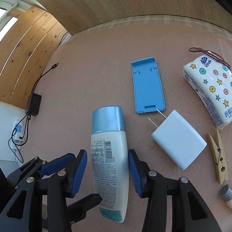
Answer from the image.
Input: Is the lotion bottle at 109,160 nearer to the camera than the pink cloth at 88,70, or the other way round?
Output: the lotion bottle
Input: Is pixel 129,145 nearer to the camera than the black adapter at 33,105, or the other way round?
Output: pixel 129,145
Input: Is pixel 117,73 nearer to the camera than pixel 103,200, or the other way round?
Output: pixel 103,200
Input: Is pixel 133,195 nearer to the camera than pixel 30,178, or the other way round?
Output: pixel 30,178
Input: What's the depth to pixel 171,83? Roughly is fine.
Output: ~5 inches
